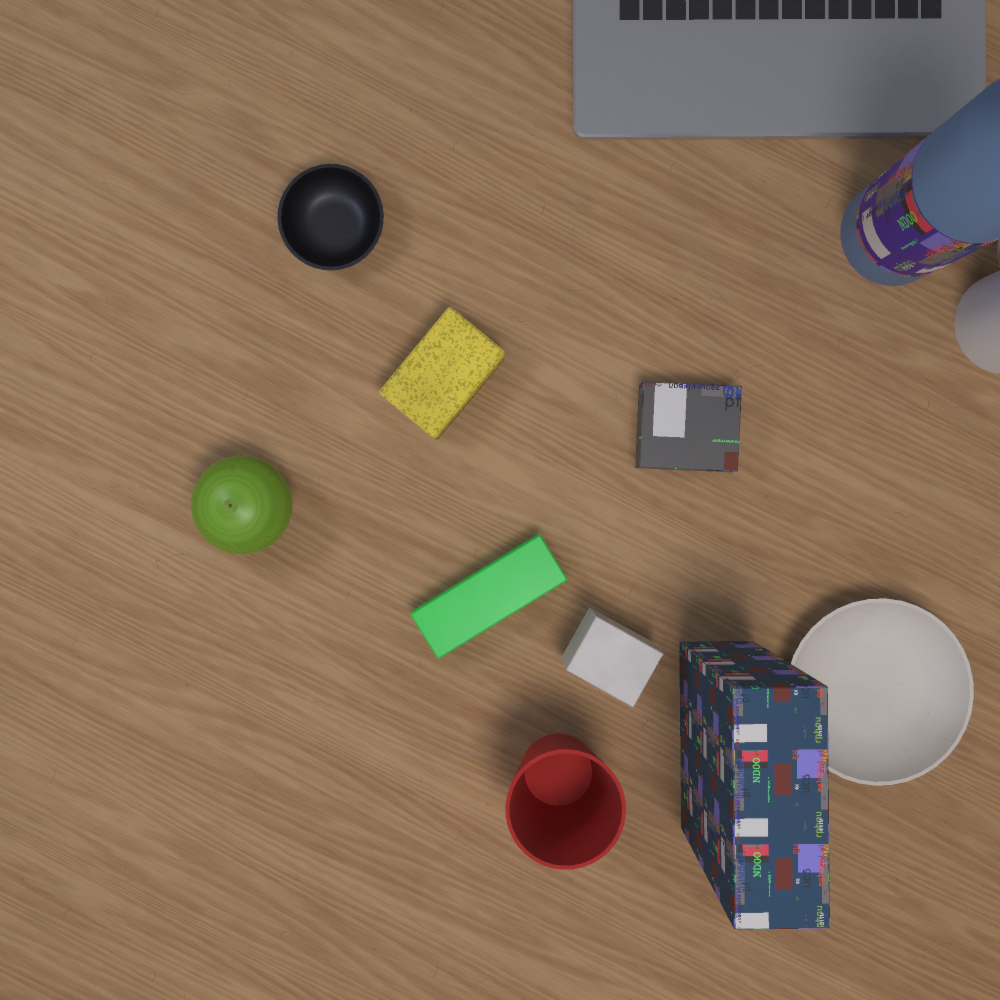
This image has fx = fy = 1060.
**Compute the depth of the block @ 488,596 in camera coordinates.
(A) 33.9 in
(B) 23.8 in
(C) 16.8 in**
A

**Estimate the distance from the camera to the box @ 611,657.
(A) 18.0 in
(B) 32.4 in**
B

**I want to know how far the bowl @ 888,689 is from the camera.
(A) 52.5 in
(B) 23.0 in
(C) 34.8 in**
C

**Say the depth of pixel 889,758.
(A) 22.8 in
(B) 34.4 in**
B

